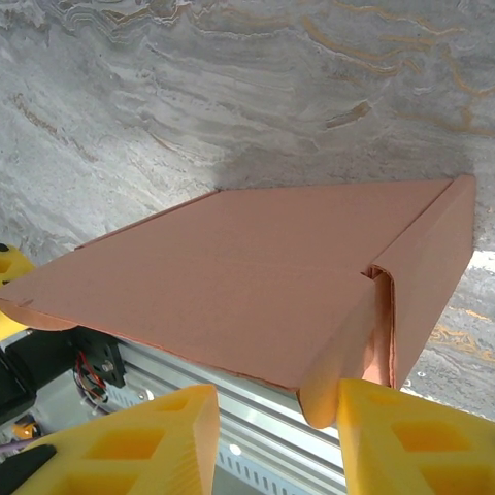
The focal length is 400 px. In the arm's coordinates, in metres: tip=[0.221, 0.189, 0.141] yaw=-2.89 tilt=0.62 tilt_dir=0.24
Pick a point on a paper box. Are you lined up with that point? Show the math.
Paper box: at (297, 289)
Going straight down, the gripper lands at: (435, 225)
Error right in the image: about -0.009 m
Error up in the image: about 0.016 m (as if seen from straight overhead; perspective puts the point's pixel below the landing spot)
Image right, in the arm's axes = (cos(yaw), sin(yaw)) = (cos(-2.89), sin(-2.89)) = (-0.969, -0.249)
Image up, in the arm's axes = (-sin(yaw), cos(yaw)) = (0.249, -0.969)
Move = error right * image right + error up * image up = -0.009 * (-0.969, -0.249) + 0.016 * (0.249, -0.969) = (0.013, -0.013) m
Target = tip + move = (0.221, 0.189) + (0.013, -0.013) = (0.234, 0.176) m
Distance to move = sqrt(0.013^2 + (-0.013)^2) = 0.018 m
Lined up (within 0.02 m)? 0.018 < 0.02, so yes
